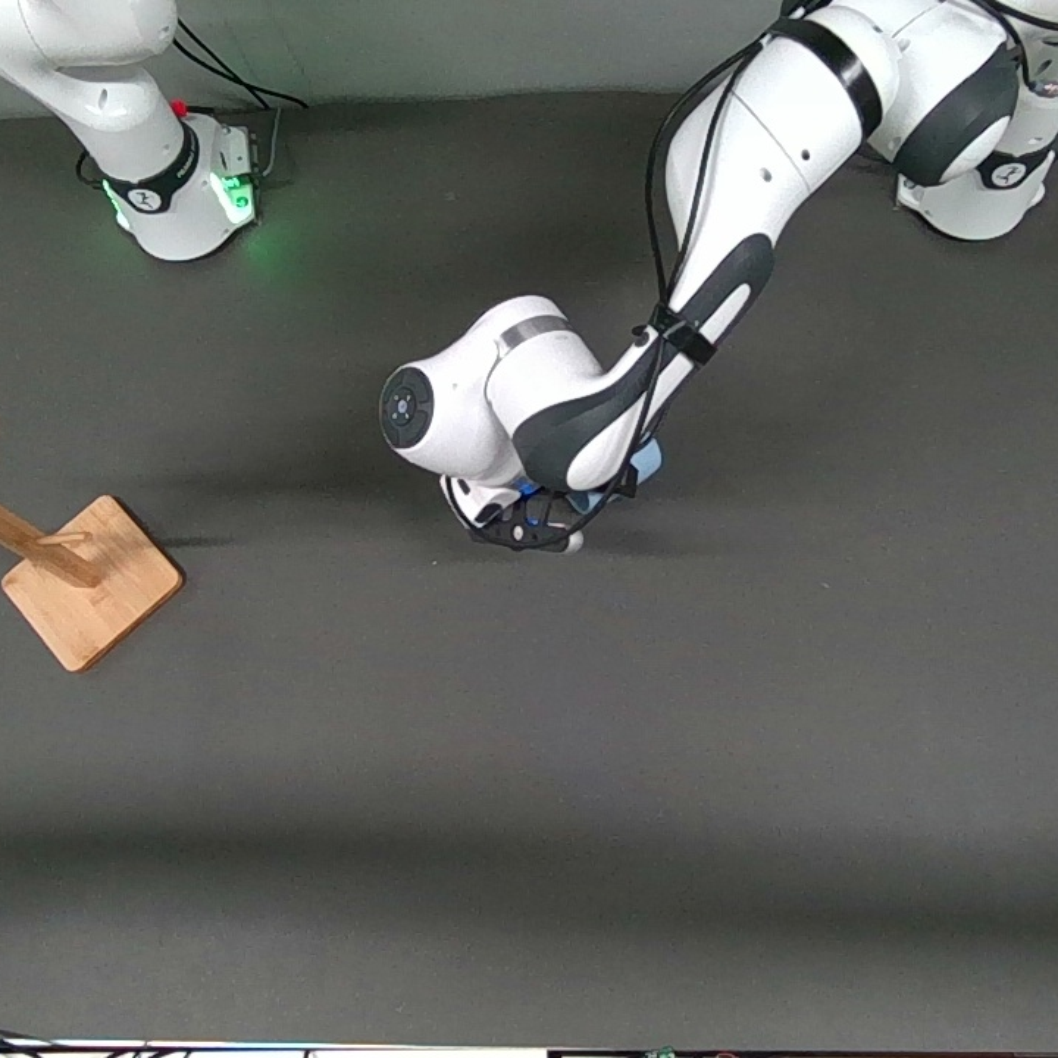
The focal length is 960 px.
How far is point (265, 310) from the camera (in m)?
1.236
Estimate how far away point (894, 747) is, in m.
1.010
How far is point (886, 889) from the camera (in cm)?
96.3
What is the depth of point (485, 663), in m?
1.065
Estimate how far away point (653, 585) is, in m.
1.086
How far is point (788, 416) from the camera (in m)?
1.151
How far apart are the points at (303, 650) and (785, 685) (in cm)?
53.4
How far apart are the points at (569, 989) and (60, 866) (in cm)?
54.3
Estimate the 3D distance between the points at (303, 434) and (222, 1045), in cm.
66.5
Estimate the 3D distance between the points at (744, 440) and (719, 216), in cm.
46.9
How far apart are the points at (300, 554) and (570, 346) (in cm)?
49.4
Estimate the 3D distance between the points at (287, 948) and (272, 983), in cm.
3.4
